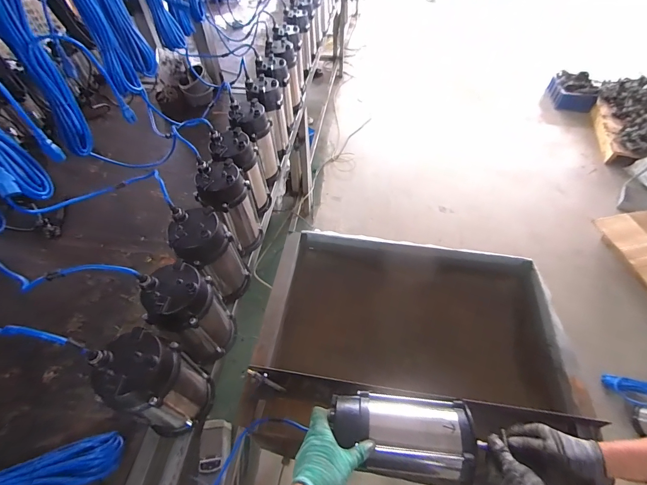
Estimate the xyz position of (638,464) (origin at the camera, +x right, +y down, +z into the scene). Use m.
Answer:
(0.496, 0.350, 0.500)

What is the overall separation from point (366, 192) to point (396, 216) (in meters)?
0.258

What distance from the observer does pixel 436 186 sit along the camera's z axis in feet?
6.858

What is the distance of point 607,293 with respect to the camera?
63.82 inches

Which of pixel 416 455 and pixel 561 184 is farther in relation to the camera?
pixel 561 184

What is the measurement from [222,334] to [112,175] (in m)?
0.827

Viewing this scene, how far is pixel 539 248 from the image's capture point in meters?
1.798

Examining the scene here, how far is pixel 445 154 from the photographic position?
221.4 centimetres

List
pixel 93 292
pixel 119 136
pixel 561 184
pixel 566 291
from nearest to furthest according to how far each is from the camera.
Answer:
pixel 93 292 < pixel 119 136 < pixel 566 291 < pixel 561 184

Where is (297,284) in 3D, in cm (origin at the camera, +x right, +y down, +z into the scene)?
(-7.9, 12.9, 97.3)

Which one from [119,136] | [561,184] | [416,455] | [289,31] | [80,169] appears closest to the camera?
[416,455]

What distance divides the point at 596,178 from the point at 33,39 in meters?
2.811

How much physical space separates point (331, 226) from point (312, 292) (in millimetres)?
1096

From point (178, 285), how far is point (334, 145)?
2038mm

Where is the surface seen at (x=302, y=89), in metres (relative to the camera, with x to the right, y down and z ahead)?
(-0.092, -0.689, 1.423)

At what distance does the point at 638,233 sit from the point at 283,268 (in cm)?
178.2

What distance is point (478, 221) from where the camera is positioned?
193.9cm

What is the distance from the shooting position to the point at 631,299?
158.3 cm

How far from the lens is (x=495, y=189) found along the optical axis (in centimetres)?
195.4

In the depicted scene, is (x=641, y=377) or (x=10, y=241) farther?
(x=641, y=377)

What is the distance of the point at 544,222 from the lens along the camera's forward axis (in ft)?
5.937

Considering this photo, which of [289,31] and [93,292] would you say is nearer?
[93,292]

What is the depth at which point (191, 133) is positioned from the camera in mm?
1141
